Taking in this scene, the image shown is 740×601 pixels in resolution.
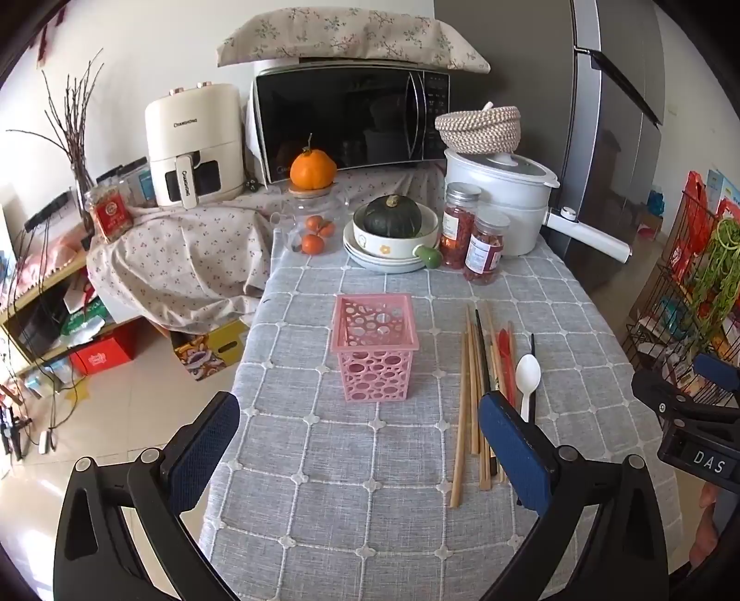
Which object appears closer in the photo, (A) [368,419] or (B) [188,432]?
(B) [188,432]

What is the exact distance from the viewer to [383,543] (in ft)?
0.640

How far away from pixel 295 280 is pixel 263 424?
261 millimetres

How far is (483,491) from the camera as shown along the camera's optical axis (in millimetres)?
225

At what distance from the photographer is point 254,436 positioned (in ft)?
0.919

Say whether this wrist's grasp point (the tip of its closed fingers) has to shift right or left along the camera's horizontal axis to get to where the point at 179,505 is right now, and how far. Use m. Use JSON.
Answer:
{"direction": "left", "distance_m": 0.052}

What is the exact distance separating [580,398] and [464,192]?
353mm

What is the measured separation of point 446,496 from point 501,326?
264mm

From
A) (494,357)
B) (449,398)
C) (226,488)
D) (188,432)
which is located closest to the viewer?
(188,432)

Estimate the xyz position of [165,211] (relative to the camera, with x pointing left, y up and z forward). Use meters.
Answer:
(0.444, 0.227, 0.499)

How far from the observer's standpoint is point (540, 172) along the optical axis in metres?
0.430

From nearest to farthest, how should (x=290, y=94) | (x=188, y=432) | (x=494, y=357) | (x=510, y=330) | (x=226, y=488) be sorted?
1. (x=188, y=432)
2. (x=226, y=488)
3. (x=494, y=357)
4. (x=510, y=330)
5. (x=290, y=94)

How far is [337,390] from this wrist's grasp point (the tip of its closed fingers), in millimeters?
207

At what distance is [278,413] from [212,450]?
0.240m

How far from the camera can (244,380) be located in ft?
1.104

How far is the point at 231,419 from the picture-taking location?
0.313ft

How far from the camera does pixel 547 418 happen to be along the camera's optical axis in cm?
27.5

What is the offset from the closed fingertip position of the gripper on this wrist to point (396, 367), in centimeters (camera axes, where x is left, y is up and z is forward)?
(-3.3, -1.9, 13.9)

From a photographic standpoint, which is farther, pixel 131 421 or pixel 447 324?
pixel 131 421

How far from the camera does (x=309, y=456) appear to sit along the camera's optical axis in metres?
0.266

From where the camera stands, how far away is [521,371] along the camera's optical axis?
320 mm

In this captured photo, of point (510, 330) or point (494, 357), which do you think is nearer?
point (494, 357)

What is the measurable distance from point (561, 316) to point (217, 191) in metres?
0.733

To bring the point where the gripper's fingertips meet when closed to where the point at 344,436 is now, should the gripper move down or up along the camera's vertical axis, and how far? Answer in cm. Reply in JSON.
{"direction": "down", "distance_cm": 9.9}

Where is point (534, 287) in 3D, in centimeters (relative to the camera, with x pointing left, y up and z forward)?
(-31.9, 4.6, 45.5)

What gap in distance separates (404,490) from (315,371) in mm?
180

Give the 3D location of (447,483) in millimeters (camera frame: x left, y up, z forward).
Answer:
(-86, -171, 237)
